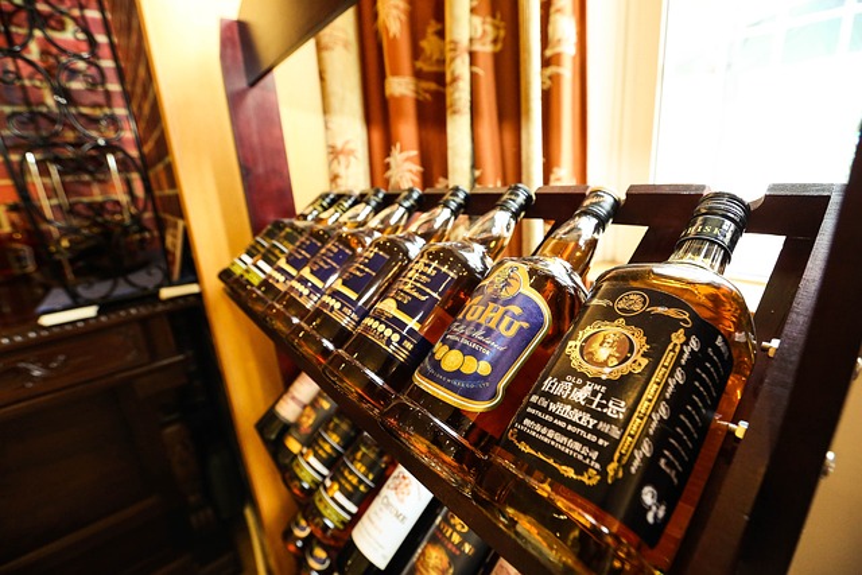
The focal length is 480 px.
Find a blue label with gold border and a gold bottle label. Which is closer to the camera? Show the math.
Blue label with gold border: at (486, 341), depth ≈ 30.9 cm
Gold bottle label: at (625, 406), depth ≈ 24.8 cm
Depths: 24.8 < 30.9
Closer to the camera: gold bottle label
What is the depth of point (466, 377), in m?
0.31
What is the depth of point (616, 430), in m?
0.24
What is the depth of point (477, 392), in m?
0.31
